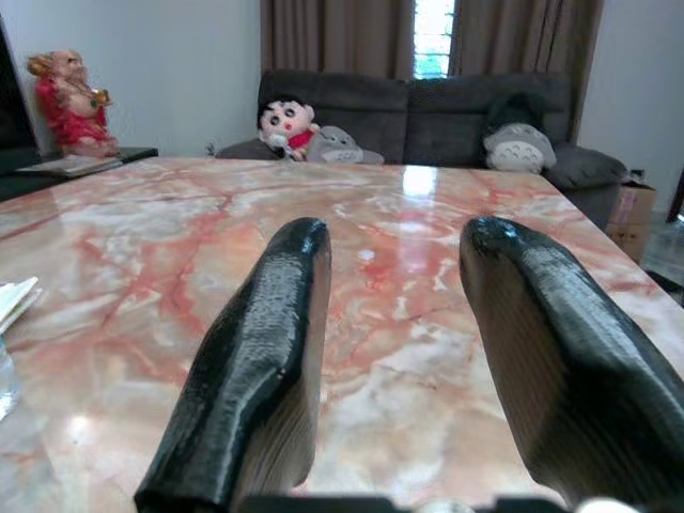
what's the real distance the surface at column 126, row 218 to the surface at column 94, row 199
(Unit: cm) Round it. Format: JSON
=> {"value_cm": 15}
what's the real distance the surface at column 376, row 295 to the surface at column 169, row 239
(Unit: cm) Round it. Format: JSON
=> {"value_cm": 27}
what's the real distance the surface at column 364, row 330 to the surface at column 435, row 336
(Unit: cm) Round it. Format: JSON
=> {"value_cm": 5}
Can you tell me whether the surface at column 376, row 295 or the surface at column 435, row 336 is closer to the camera? Format: JSON
=> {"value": "surface at column 435, row 336"}
Please report the distance between the lens and the surface at column 169, row 239. (Unit: cm) Round it. Format: JSON
=> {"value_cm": 52}
Find the depth of the surface at column 94, row 199. (Unit: cm) Round it. Format: JSON
=> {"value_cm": 69}
Is the surface at column 63, row 218 further back in the scene than the surface at column 364, row 330? Format: JSON
=> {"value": true}
Determine whether the surface at column 126, row 218 is located at a distance greater than 100cm from the camera. Format: JSON
=> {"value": false}
